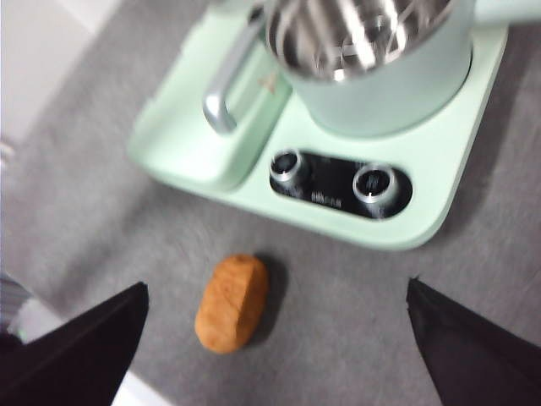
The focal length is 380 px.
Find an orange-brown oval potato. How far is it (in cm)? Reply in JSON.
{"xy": [232, 306], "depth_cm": 34.0}
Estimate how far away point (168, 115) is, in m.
0.436
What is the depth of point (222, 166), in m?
0.364
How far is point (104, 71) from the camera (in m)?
0.748
